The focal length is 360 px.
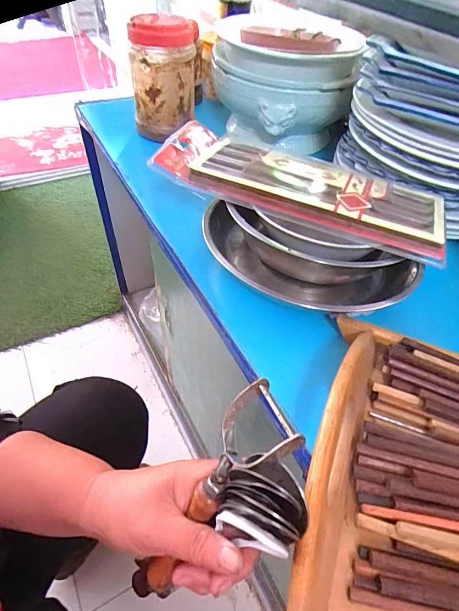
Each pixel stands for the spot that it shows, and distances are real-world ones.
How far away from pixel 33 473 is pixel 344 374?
242 mm

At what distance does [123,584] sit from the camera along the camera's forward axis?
0.703m

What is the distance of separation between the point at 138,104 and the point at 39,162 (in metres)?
1.545

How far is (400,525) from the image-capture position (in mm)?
221

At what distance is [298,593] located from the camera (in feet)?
0.632

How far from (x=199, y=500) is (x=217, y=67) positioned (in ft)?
1.869

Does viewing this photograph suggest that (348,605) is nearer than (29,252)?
Yes

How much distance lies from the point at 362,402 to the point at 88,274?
3.847 ft

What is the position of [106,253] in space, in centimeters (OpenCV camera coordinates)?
(-45.3, -19.3, 133.7)

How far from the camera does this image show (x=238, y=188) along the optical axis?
1.214 feet

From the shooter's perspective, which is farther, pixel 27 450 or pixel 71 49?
pixel 71 49

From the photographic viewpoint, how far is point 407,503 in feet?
0.760

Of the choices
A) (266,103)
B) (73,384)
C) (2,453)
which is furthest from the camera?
(266,103)

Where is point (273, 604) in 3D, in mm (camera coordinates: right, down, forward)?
(76, 521, 633)

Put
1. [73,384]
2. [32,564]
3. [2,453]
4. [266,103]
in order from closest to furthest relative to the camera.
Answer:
[2,453] < [32,564] < [73,384] < [266,103]

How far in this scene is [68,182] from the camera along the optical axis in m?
1.654

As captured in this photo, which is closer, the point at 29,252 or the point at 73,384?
the point at 73,384

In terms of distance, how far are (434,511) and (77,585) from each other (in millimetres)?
757

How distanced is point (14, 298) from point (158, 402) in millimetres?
621

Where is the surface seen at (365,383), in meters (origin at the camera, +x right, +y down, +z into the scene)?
(0.112, 0.064, 0.298)

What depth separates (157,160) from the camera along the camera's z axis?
0.383 m

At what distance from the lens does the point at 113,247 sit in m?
1.003

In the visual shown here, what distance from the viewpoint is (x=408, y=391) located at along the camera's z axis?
290 millimetres
